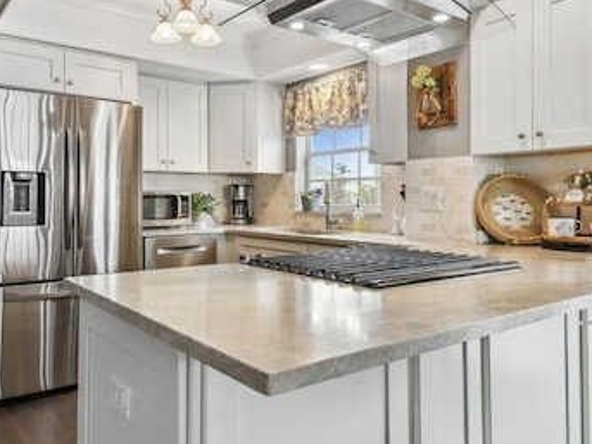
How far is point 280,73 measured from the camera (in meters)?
4.25

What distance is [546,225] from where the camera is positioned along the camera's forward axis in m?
2.71

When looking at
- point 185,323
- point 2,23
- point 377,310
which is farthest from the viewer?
point 2,23

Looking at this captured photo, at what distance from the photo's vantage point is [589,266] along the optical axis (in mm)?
2075

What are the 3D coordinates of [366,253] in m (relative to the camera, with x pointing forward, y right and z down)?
(2.25, 0.29, 0.12)

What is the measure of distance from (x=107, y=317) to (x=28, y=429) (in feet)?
5.93

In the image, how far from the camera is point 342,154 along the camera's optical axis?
4375 mm

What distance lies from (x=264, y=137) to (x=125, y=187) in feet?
4.97

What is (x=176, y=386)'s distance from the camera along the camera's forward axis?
106cm

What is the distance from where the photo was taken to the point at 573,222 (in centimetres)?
263

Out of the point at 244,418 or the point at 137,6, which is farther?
the point at 137,6

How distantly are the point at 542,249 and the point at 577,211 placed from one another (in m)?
0.29

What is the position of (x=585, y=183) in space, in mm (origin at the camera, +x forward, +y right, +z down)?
(2594, 1370, -192)

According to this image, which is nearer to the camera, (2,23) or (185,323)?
(185,323)

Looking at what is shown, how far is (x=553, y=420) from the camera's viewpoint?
1.91 metres

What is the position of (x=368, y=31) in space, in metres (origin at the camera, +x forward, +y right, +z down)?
(1.91, 0.27, -0.71)

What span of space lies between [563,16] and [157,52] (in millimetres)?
2633

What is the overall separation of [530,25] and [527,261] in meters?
1.22

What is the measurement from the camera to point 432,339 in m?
1.03

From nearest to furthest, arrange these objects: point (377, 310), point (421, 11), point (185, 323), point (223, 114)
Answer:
point (185, 323) < point (377, 310) < point (421, 11) < point (223, 114)

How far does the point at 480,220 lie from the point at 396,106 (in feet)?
2.96

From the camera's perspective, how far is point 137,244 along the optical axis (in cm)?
348

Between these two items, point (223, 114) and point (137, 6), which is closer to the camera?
point (137, 6)
